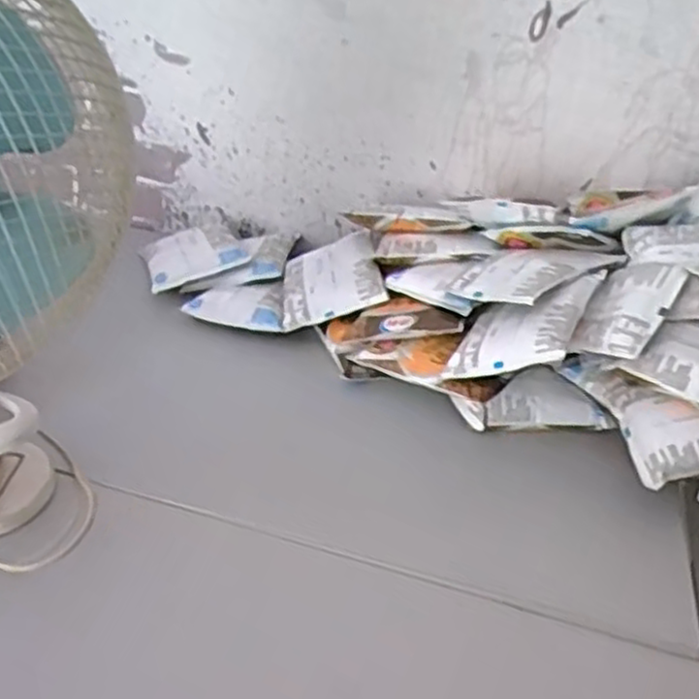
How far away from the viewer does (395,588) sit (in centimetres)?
47.1

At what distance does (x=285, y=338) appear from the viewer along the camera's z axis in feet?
2.21

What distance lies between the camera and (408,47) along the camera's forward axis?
693 millimetres

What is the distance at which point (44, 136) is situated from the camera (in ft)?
1.07

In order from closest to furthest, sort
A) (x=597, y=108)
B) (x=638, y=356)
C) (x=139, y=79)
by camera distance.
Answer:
(x=638, y=356) < (x=597, y=108) < (x=139, y=79)

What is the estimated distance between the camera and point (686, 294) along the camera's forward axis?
553 mm

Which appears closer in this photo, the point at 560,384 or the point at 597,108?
the point at 560,384

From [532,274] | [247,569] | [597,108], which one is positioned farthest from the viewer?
[597,108]

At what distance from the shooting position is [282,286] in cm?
70.5

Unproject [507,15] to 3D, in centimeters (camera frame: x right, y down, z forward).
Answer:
(13.7, -29.0, 65.4)

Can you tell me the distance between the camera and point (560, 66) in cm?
66.5

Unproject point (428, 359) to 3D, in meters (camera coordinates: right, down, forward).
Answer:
(0.062, 0.008, 0.594)

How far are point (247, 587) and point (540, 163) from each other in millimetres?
479

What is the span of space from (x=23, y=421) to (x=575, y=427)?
39.7 centimetres

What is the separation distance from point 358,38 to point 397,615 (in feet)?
1.68

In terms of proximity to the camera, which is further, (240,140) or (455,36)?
(240,140)

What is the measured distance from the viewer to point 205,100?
0.77 meters

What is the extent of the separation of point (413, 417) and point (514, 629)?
0.644ft

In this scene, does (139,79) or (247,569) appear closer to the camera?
(247,569)

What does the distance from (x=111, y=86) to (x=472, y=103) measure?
15.95 inches

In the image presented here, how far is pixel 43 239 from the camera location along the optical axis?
34.2cm

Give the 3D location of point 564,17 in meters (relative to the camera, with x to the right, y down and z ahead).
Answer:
(0.184, -0.284, 0.645)

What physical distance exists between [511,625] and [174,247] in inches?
19.26
